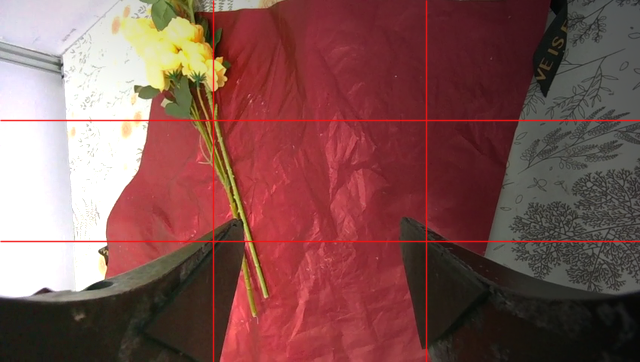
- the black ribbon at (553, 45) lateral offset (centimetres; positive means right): 17.0
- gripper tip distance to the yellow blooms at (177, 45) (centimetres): 36.6
